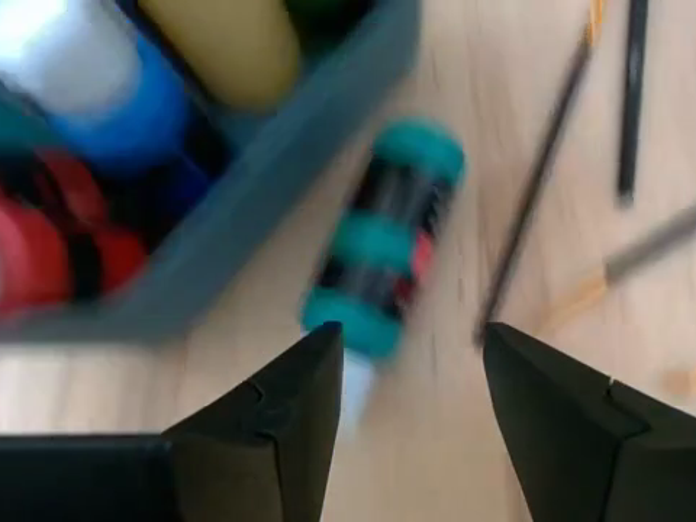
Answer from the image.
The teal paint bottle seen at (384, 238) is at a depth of 14.0 cm.
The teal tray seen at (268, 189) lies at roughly 15.4 cm from the camera.
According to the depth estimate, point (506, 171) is 17.3 cm from the camera.
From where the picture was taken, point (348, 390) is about 13.5 cm away.
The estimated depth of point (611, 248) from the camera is 15.5 cm.
